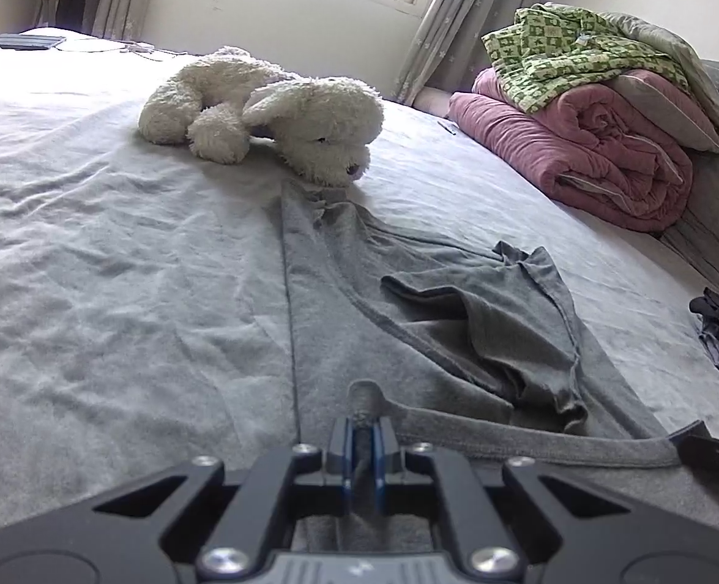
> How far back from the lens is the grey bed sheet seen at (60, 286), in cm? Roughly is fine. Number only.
21
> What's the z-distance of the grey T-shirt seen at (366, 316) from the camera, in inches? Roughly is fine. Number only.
11
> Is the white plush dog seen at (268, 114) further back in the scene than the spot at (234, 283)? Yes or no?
Yes
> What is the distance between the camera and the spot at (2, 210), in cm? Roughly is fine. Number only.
24
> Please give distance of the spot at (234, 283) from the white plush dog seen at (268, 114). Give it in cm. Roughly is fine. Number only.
23
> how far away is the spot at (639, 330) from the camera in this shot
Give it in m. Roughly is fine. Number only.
0.44
